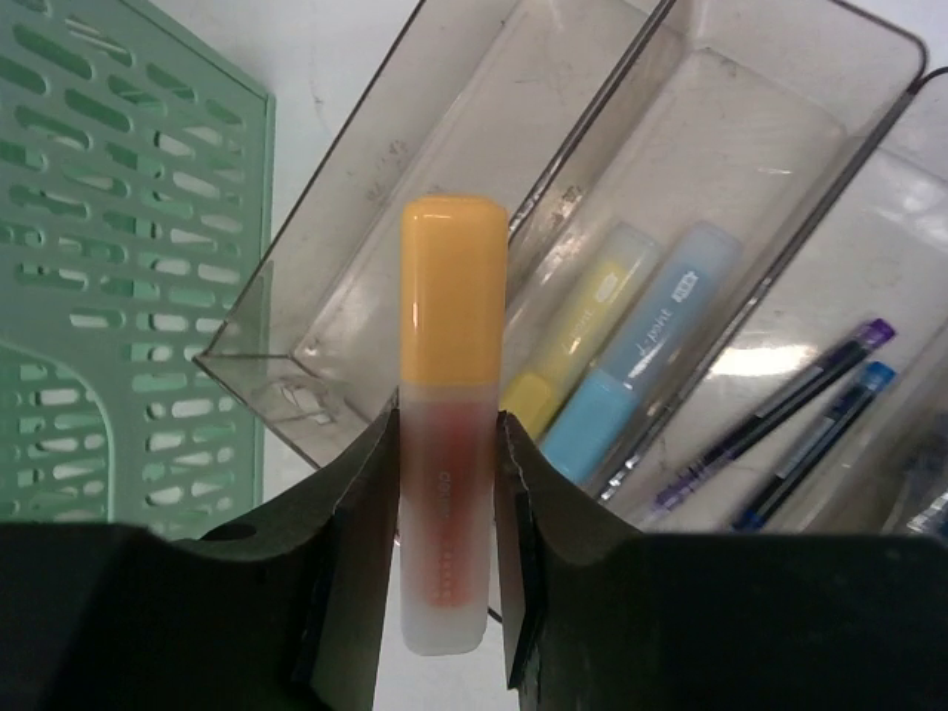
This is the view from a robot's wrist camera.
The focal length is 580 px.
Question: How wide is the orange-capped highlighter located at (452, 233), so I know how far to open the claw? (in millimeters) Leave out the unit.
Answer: 21

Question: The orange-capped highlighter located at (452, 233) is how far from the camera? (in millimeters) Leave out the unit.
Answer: 121

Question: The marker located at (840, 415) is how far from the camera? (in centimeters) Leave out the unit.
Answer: 22.3

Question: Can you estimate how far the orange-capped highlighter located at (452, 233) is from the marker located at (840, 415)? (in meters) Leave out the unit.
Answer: 0.185

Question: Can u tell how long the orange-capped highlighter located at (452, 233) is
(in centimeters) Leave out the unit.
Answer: 10.8

